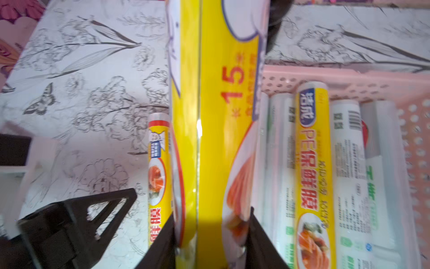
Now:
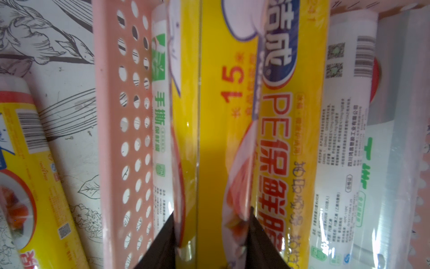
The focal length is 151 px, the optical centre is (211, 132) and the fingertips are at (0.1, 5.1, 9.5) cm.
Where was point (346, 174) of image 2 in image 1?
[355, 183]
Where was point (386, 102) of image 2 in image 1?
[374, 146]
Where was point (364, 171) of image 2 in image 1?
[371, 187]
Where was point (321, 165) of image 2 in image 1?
[339, 177]
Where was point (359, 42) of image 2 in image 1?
[349, 113]
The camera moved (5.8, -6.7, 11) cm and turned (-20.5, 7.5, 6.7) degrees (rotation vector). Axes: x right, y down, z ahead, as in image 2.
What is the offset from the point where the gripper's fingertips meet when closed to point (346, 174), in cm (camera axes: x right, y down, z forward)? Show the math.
Same point in image 1: (355, 183)
Lens distortion: small
Without the rotation = (355, 183) rotated by (20.5, -7.5, -6.7) degrees = (319, 111)
Disparity in y = 111 - 174 = -63 px
Pixels from centre = 111 - 132 = -21 px
Depth = (focal length * move down - pixels from centre * move ahead) / disparity = (151 * (-6.7) - (-21) * 11) / (-63) = (-1011.7 - (-231)) / (-63) = -780.7 / (-63) = 12.4 cm
Right of the camera ≈ 11.2 cm
Down from the camera ≈ 3.3 cm
Offset = (right, down, depth) - fingertips = (11.2, 3.3, 12.4) - (0.1, 5.1, 9.5) = (11.1, -1.8, 2.9) cm
Between the fingers? no
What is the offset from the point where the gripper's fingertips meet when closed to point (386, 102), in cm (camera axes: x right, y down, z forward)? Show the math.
Same point in image 1: (374, 146)
Lens distortion: small
Without the rotation = (374, 146) rotated by (20.5, -7.5, -6.7) degrees = (340, 76)
Disparity in x = 340 - 386 = -46 px
Pixels from centre = 340 - 211 = 129 px
Depth = (focal length * move right - pixels from centre * move ahead) / disparity = (151 * 5.8 - 129 * 11) / (-46) = (875.8 - 1419) / (-46) = -543.2 / (-46) = 11.8 cm
Right of the camera = (x - centre x) * depth / focal length = (386 - 211) * 11.8 / 151 = 13.7 cm
Down from the camera = (y - centre y) * depth / focal length = (102 - 132) * 11.8 / 151 = -2.3 cm
Offset = (right, down, depth) - fingertips = (13.7, -2.3, 11.8) - (0.1, 5.1, 9.5) = (13.6, -7.4, 2.3) cm
Between the fingers? no
